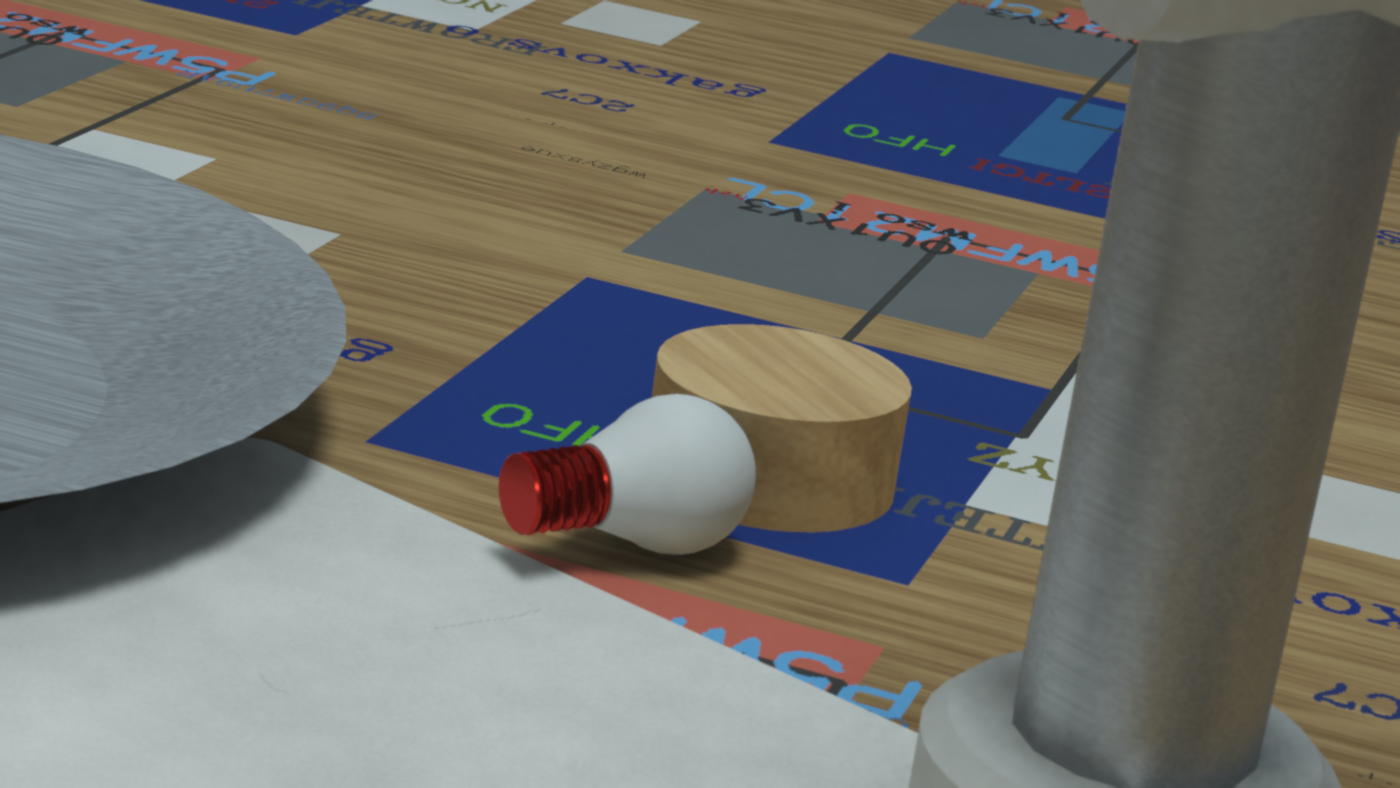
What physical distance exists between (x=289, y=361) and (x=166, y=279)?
2.74 inches

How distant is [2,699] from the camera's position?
52.3 cm

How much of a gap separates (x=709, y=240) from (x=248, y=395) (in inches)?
8.55

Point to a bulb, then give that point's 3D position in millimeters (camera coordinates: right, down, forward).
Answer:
(640, 478), at (-12, 17, 596)

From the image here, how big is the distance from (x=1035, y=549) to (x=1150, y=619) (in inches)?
7.19

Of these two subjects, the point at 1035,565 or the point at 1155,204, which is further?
the point at 1035,565

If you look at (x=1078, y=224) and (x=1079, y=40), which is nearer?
(x=1078, y=224)

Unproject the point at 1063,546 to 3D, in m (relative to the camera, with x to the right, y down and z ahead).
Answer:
(0.057, 0.024, 0.469)

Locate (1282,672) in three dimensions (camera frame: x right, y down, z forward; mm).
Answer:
(117, 56, 602)

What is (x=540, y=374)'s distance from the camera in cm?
70.1

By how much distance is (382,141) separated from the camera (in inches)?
33.55

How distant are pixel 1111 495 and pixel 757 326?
224mm

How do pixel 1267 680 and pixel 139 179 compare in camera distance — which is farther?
pixel 139 179

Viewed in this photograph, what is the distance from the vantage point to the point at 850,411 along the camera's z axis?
634 millimetres

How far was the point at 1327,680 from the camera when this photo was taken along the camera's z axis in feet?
1.973

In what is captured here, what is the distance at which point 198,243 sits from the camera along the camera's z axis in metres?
0.696

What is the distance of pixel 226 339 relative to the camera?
0.656 meters

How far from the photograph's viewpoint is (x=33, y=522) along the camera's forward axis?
591 millimetres
